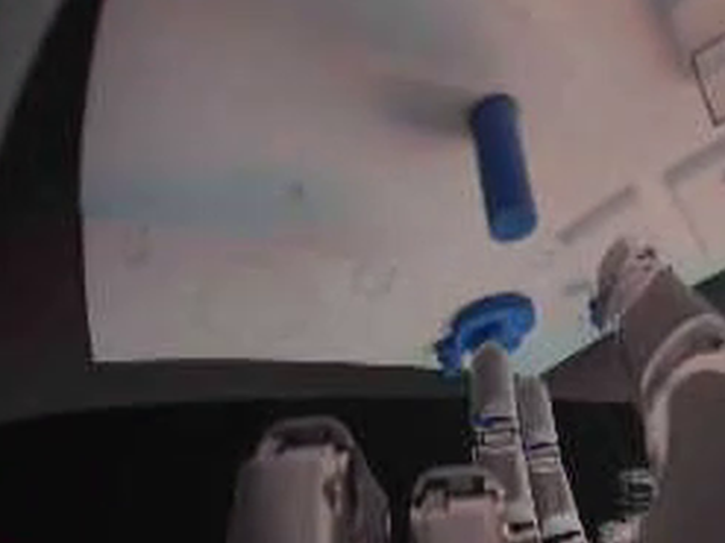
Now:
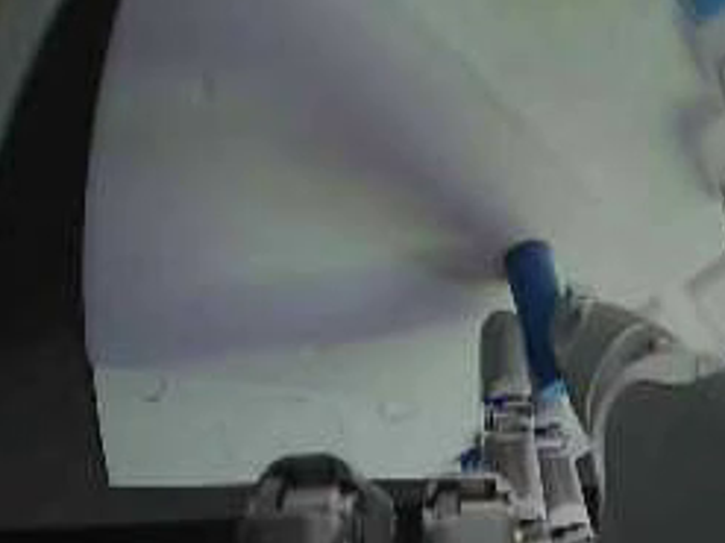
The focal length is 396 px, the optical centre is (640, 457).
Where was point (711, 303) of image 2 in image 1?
[689, 198]
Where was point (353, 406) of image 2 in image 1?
[327, 274]
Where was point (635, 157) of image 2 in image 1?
[606, 24]
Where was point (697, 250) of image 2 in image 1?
[673, 135]
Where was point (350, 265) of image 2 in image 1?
[326, 118]
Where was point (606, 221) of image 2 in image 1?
[577, 90]
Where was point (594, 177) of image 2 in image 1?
[564, 41]
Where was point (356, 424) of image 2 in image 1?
[330, 295]
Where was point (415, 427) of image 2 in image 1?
[389, 303]
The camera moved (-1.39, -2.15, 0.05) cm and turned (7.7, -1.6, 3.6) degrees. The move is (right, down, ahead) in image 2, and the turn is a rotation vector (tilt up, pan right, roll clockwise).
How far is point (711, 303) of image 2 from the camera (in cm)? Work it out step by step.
In image 1: (689, 198)
Lens distortion: too large to triangulate
Depth by eye ≈ 22.8 cm
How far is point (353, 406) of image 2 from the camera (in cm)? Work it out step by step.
In image 1: (327, 274)
Lens distortion: too large to triangulate
Depth by eye ≈ 16.4 cm
